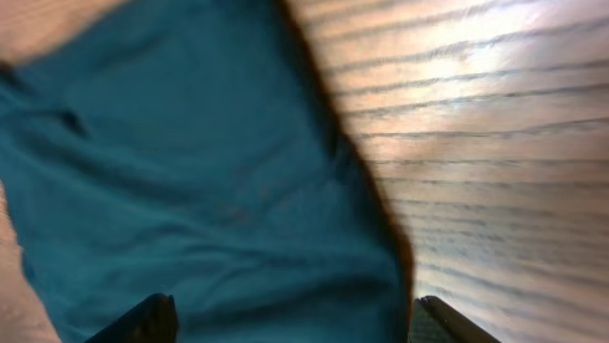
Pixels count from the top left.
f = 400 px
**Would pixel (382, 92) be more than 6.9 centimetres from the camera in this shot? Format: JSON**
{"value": true}

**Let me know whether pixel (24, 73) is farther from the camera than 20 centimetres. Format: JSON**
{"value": true}

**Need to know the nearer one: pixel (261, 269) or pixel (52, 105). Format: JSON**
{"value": "pixel (261, 269)"}

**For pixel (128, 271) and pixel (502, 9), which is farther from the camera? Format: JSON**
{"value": "pixel (128, 271)"}

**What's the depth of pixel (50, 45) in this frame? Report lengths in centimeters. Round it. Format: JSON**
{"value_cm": 27}

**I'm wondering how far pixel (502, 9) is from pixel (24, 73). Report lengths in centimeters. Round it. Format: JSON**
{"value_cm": 30}

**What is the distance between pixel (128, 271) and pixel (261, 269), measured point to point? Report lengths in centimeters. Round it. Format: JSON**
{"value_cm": 11}

